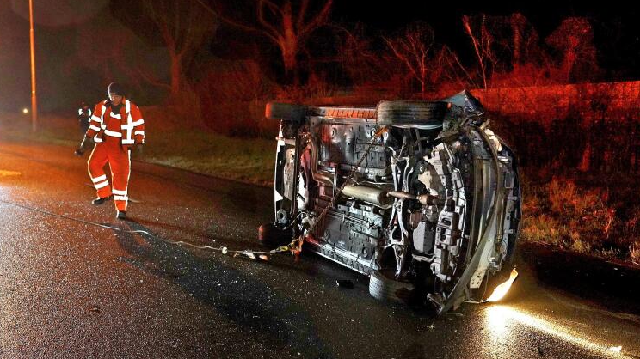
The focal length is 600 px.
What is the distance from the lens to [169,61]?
33.1 metres

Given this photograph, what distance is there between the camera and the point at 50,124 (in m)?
31.1

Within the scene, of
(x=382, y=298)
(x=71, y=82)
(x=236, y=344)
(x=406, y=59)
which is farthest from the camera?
(x=71, y=82)

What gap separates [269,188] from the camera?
1177 cm

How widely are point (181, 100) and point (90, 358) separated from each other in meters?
23.1

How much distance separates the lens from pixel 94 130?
8226mm

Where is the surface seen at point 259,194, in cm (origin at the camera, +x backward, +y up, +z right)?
(-1091, -27, -111)

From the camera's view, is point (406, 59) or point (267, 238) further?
point (406, 59)

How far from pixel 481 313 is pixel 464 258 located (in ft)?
1.72

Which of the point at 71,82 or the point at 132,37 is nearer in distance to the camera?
the point at 132,37

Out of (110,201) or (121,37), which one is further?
(121,37)

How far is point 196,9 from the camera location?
29.7m

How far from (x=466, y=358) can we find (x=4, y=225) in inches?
240

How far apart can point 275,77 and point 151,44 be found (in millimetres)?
12315

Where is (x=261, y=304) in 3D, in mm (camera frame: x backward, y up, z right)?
(-4872, -1020, -480)

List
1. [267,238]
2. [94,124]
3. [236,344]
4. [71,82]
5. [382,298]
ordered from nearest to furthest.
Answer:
1. [236,344]
2. [382,298]
3. [267,238]
4. [94,124]
5. [71,82]

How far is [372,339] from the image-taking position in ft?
13.8

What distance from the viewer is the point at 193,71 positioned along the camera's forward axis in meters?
30.6

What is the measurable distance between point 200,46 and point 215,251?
82.9 feet

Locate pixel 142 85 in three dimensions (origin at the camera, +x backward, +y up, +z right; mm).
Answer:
(-36508, 5752, -10848)

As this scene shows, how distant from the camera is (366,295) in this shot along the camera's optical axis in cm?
516

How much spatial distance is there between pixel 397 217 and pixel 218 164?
11.4 metres

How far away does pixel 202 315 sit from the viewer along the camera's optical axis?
15.0 ft
